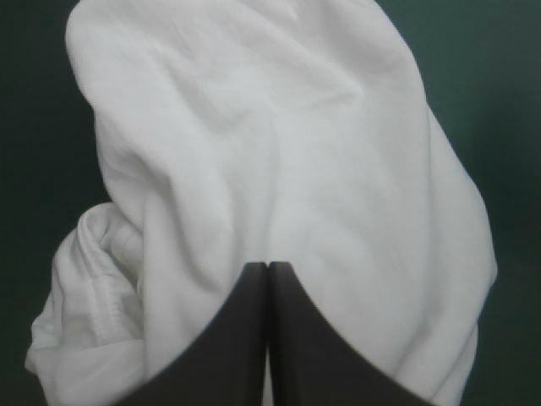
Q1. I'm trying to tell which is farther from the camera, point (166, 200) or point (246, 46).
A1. Point (246, 46).

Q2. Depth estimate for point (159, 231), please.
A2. About 17.2 cm.

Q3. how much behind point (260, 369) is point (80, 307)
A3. About 10.9 cm.

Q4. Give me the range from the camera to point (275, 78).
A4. About 20.9 cm.

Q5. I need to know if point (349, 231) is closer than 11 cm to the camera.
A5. No.

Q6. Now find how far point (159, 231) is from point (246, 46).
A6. About 10.1 cm.

